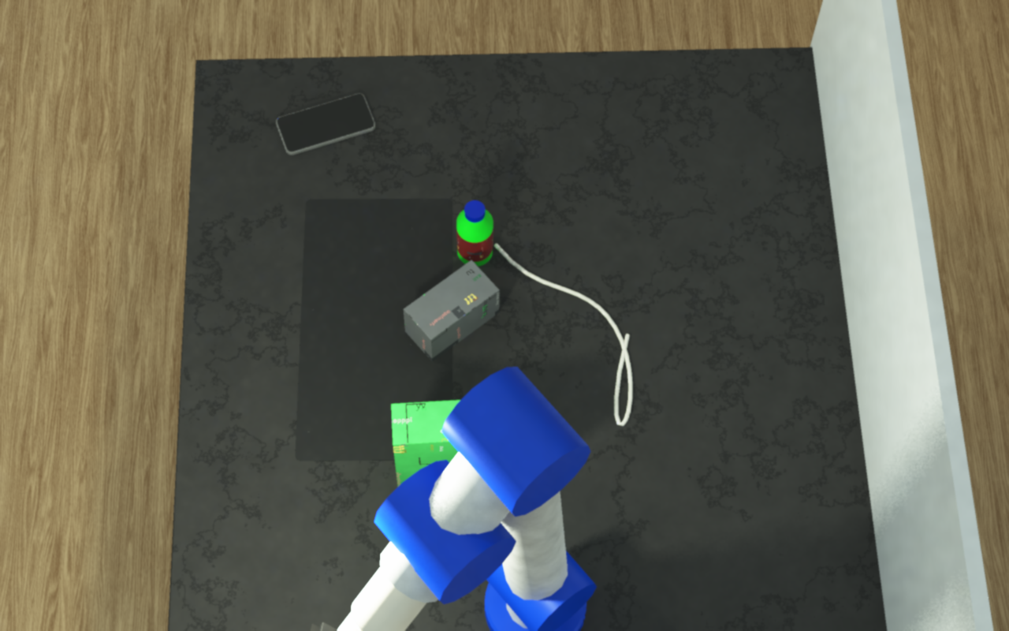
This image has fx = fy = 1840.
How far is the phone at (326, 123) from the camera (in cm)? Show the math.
Physical size ≈ 14.5 cm
Endpoints: (281, 137), (370, 110)
Size in the image = sqrt((370 - 281)^2 + (137 - 110)^2) = 93 px
Depth = focal length * physical size / size in the image = 1840 * 14.5 / 93 = 286.9 cm
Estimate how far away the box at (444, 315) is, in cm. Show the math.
Physical size ≈ 14.2 cm
Endpoints: (412, 339), (491, 281)
Size in the image = sqrt((491 - 412)^2 + (339 - 281)^2) = 98 px
Depth = focal length * physical size / size in the image = 1840 * 14.2 / 98 = 266.6 cm
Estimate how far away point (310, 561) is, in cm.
255.8
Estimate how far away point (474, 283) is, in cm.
266.7
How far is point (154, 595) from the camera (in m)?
3.235
